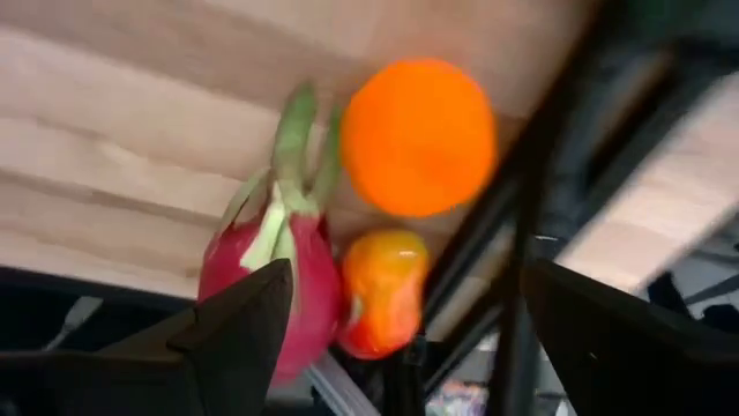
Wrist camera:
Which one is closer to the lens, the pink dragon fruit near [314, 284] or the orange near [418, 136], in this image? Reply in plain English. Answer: The orange is closer to the camera.
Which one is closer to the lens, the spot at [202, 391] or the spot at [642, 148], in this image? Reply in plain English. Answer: The spot at [202, 391] is closer to the camera.
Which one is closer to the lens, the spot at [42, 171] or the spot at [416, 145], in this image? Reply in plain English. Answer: The spot at [416, 145] is closer to the camera.
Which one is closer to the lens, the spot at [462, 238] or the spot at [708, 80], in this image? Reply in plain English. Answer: The spot at [708, 80] is closer to the camera.
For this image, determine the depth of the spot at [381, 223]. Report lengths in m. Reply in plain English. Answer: It's roughly 0.268 m from the lens.
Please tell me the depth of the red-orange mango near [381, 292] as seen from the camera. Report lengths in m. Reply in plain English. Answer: Roughly 0.242 m from the viewpoint.
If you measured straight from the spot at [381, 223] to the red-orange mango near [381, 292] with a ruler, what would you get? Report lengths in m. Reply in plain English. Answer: Estimated: 0.051 m.
